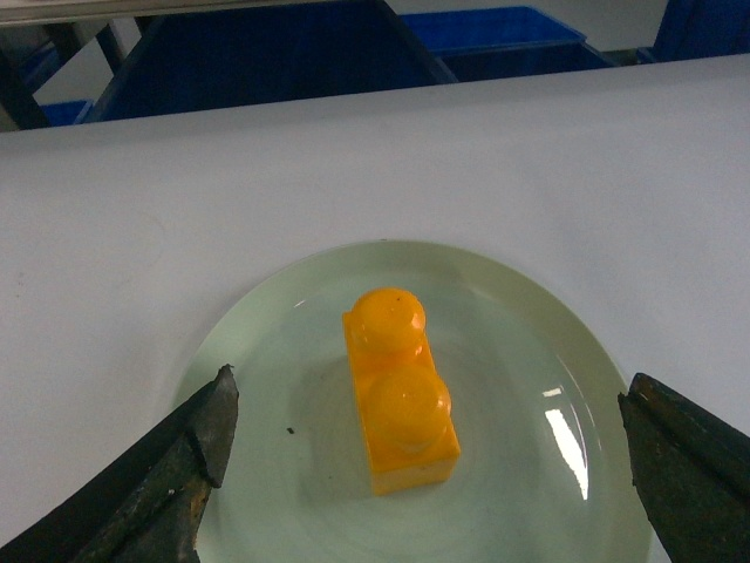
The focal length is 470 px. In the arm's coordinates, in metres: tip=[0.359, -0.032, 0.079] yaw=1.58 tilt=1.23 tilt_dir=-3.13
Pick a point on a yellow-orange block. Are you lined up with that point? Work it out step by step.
Yellow-orange block: at (402, 398)
Where the gripper would land, going straight down: (413, 519)
Gap right in the image ~ -0.004 m
Gap up in the image ~ 0.023 m
Image right, in the arm's axes = (cos(yaw), sin(yaw)) = (cos(1.58), sin(1.58)) = (-0.009, 1.000)
Image up, in the arm's axes = (-sin(yaw), cos(yaw)) = (-1.000, -0.009)
Move = gap right * image right + gap up * image up = -0.004 * (-0.009, 1.000) + 0.023 * (-1.000, -0.009) = (-0.023, -0.004) m
Target = tip + move = (0.359, -0.032) + (-0.023, -0.004) = (0.336, -0.036) m
Length of the move = sqrt((-0.023)**2 + (-0.004)**2) = 0.023 m
Lined up (within 0.02 m)? 0.023 >= 0.02, so no
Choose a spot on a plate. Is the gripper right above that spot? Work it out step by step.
Plate: at (537, 492)
Where the gripper would land, going straight down: (413, 519)
Gap right in the image ~ 0.049 m
Gap up in the image ~ 0.010 m
Image right, in the arm's axes = (cos(yaw), sin(yaw)) = (cos(1.58), sin(1.58)) = (-0.009, 1.000)
Image up, in the arm's axes = (-sin(yaw), cos(yaw)) = (-1.000, -0.009)
Move = gap right * image right + gap up * image up = 0.049 * (-0.009, 1.000) + 0.010 * (-1.000, -0.009) = (-0.010, 0.049) m
Target = tip + move = (0.359, -0.032) + (-0.010, 0.049) = (0.349, 0.017) m
Length of the move = sqrt((-0.010)**2 + 0.049**2) = 0.050 m
Lined up (within 0.02 m)? 0.050 >= 0.02, so no
